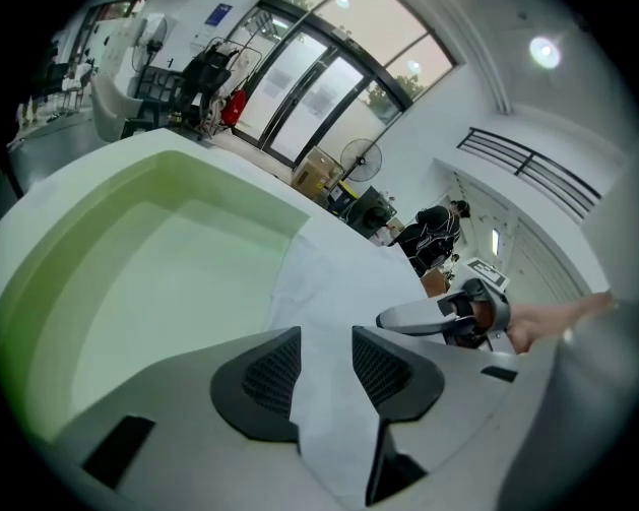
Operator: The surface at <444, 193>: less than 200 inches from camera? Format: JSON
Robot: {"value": true}
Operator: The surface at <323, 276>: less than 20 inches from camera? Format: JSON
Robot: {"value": true}
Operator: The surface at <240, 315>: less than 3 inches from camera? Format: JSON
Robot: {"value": false}
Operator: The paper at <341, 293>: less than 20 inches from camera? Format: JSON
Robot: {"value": true}
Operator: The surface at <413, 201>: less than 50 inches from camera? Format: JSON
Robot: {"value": false}
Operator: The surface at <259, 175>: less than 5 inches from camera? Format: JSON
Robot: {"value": false}
